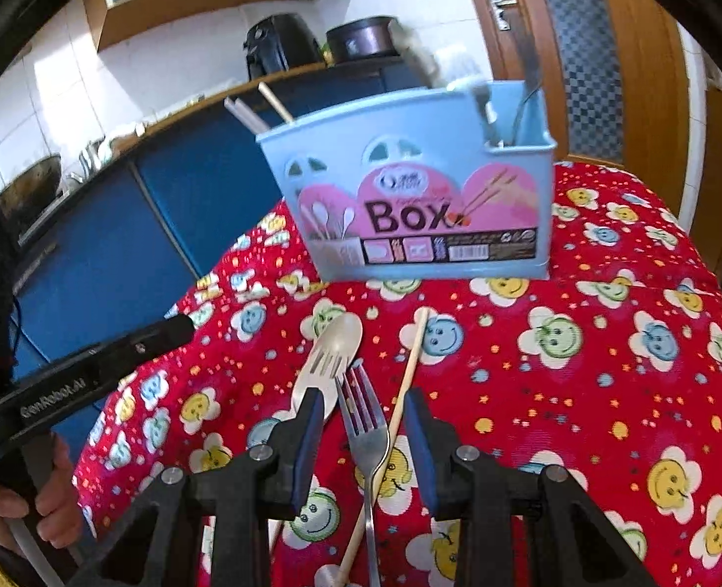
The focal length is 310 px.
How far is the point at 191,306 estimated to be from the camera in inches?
11.84

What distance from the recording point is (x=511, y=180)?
151 mm

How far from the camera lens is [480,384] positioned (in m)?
0.149

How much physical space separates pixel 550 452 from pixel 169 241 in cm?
66.9

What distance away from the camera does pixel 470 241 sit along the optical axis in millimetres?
185

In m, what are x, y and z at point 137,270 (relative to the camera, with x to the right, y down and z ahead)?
(-0.445, -0.057, 0.486)

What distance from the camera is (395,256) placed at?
0.211 metres

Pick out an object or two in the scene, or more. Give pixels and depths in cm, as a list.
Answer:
- red flowered cloth [608,371]: 11.9 cm
- wooden chopstick [407,377]: 16.0 cm
- metal fork [368,430]: 14.3 cm
- light blue utensil box [424,193]: 16.9 cm

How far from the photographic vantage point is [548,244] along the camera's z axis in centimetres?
17.8

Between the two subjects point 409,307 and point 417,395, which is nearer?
point 417,395

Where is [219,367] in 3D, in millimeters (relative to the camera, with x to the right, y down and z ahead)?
(-113, 57, 219)

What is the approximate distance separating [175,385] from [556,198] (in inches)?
16.51

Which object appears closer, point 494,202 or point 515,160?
point 515,160

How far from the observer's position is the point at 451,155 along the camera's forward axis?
15.2cm

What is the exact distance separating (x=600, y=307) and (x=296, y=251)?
0.294m

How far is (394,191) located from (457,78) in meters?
0.102

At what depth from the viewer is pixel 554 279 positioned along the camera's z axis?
0.644 ft

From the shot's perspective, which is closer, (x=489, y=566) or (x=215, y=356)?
(x=489, y=566)
